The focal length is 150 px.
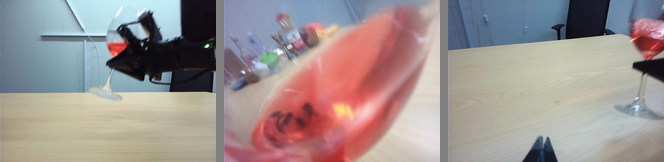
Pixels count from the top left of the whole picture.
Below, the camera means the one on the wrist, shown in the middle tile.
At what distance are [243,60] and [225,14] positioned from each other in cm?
27.6

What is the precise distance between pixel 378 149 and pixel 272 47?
972 mm

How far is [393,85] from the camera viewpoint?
12.01 inches

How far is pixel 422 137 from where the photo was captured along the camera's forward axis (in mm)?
201

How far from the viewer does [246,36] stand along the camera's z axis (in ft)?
3.084

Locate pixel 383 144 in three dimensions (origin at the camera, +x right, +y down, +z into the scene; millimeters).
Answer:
(70, 90, 219)

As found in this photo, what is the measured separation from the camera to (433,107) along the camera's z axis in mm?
230

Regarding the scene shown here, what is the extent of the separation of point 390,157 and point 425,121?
71 mm

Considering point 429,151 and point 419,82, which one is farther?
point 419,82

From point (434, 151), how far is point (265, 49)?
40.81 inches

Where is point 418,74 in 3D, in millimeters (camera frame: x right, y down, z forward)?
(167, -11, 303)

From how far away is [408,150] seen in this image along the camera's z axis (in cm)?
19.6

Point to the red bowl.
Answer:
[352, 95]

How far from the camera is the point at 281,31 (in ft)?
2.771

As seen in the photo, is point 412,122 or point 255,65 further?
point 255,65

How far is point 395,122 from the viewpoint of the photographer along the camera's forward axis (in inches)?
9.37

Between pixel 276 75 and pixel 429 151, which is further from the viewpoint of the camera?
pixel 276 75

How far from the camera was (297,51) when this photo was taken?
83.8cm
